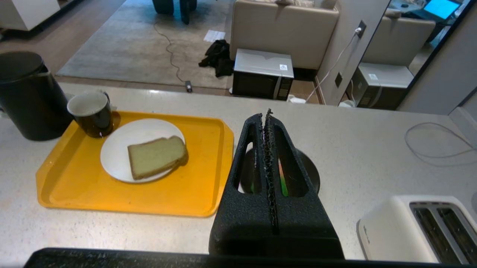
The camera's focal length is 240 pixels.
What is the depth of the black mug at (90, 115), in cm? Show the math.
Real size ≈ 11.7 cm
Edge pixels: (86, 92), (94, 137)
Size in pixels = √((94 − 86)² + (137 − 92)²) = 46 px
Depth = focal length × real size ÷ size in pixels = 240 × 11.7 ÷ 46 = 61.0 cm
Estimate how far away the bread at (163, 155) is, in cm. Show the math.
Real size ≈ 13.2 cm
Edge pixels: (130, 163), (186, 150)
Size in pixels = √((186 − 130)² + (163 − 150)²) = 57 px
Depth = focal length × real size ÷ size in pixels = 240 × 13.2 ÷ 57 = 55.6 cm
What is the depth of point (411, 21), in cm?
196.3
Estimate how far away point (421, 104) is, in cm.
103.6
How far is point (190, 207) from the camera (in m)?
0.54
